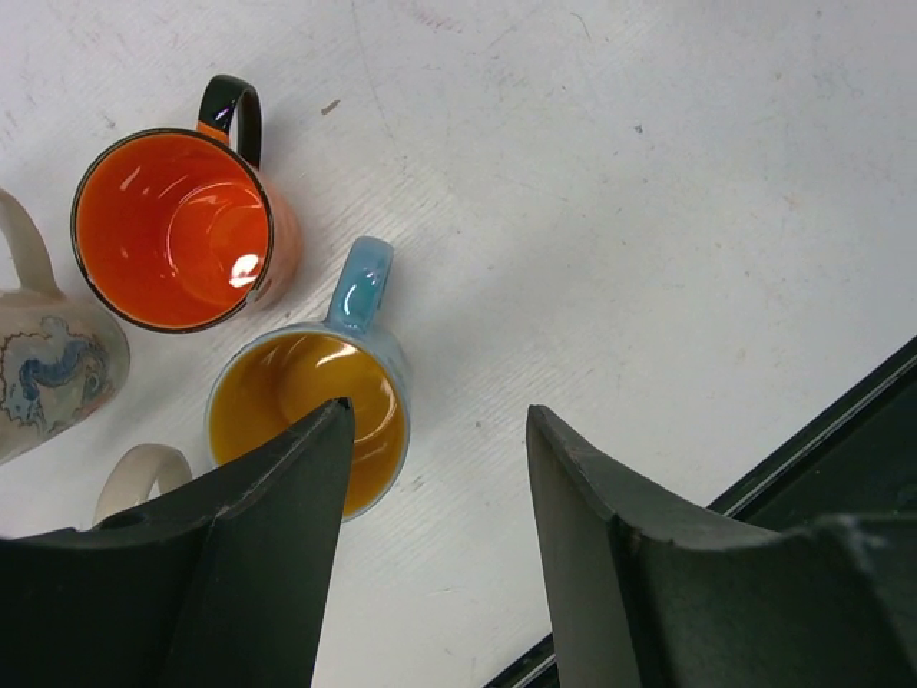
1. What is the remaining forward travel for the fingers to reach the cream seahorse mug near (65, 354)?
~8.1 cm.
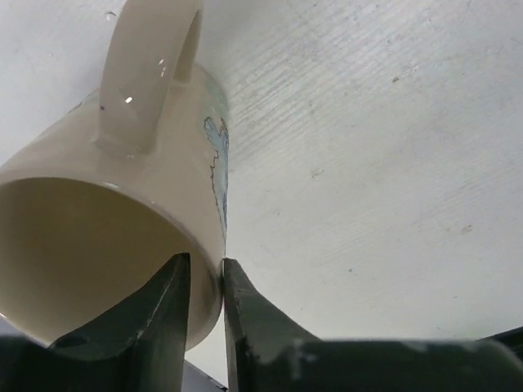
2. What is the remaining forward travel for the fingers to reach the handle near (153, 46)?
~2.3 cm.
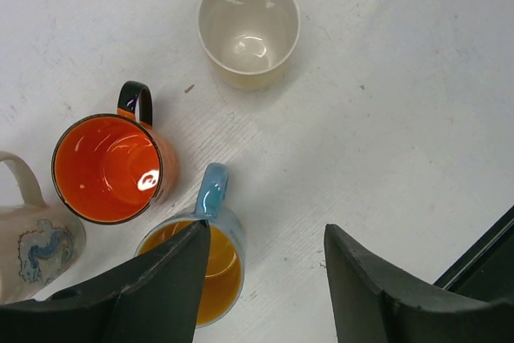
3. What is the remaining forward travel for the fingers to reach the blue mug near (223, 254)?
~9.6 cm.
